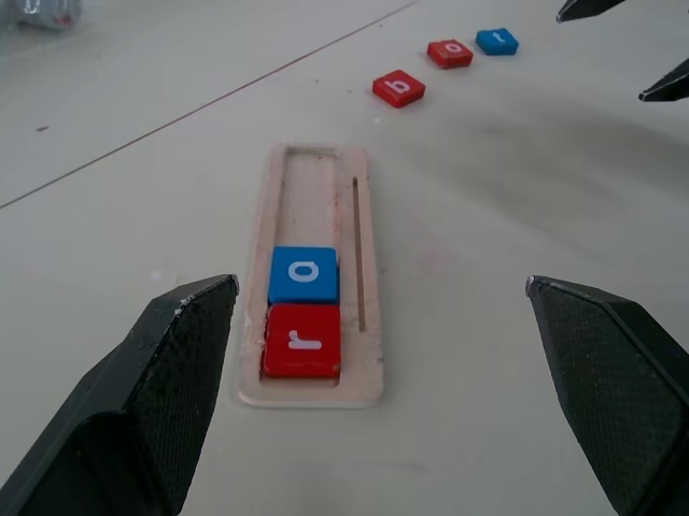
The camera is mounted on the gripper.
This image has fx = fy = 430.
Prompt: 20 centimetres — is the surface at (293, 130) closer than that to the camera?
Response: no

